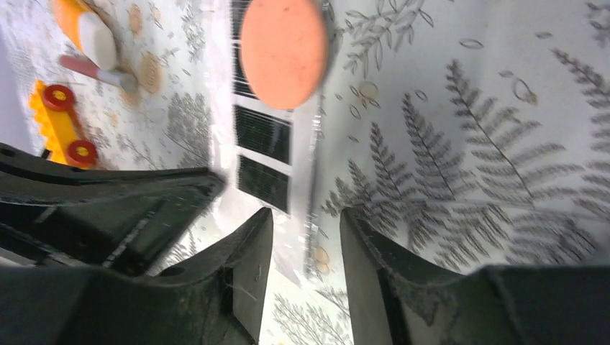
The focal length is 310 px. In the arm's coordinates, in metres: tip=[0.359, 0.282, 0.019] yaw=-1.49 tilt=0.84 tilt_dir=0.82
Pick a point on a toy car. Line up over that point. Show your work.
Toy car: pixel (73, 151)
Where the gripper would land: (322, 205)
Offset right in the picture ≈ -0.302 m
Offset up in the picture ≈ -0.007 m (measured in the arm's xy plane; from this camera angle, the point appears above the landing spot)
Picture right, in the arm's axes = (cos(yaw), sin(yaw)) = (cos(-1.49), sin(-1.49)) = (0.081, -0.997)
Picture up, in the arm's axes = (-sin(yaw), cos(yaw)) = (0.997, 0.081)
Move = offset right × picture right + offset up × picture up = -0.302 × (0.081, -0.997) + (-0.007) × (0.997, 0.081) = (-0.031, 0.301) m
New position = tip + move = (0.359, 0.282) + (-0.031, 0.301) = (0.328, 0.583) m
Length of the move = √((-0.031)² + 0.301²) = 0.303 m
Lined up before moving (within 0.02 m)? 0.303 ≥ 0.02, so no
